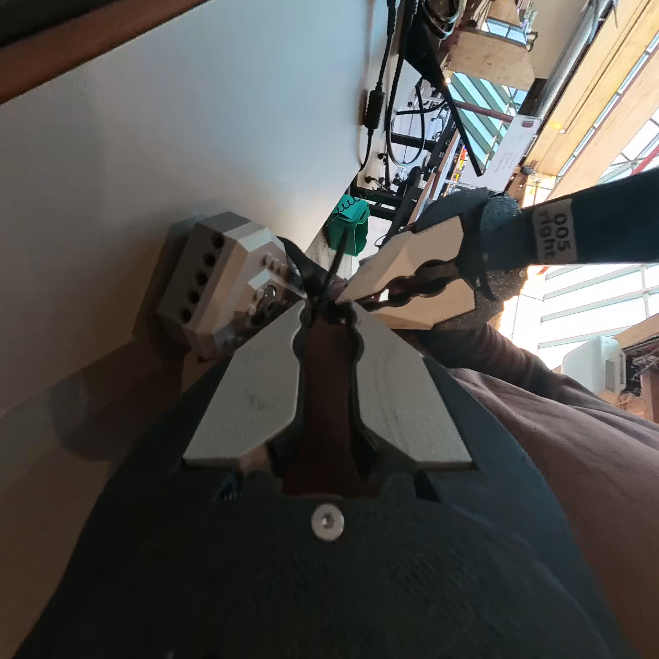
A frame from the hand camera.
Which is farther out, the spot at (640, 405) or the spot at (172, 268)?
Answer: spot at (640, 405)
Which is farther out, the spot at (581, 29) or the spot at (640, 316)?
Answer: spot at (581, 29)
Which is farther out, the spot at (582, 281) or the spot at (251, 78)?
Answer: spot at (582, 281)
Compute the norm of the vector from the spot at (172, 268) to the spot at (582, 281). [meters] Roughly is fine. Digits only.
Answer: 6.7
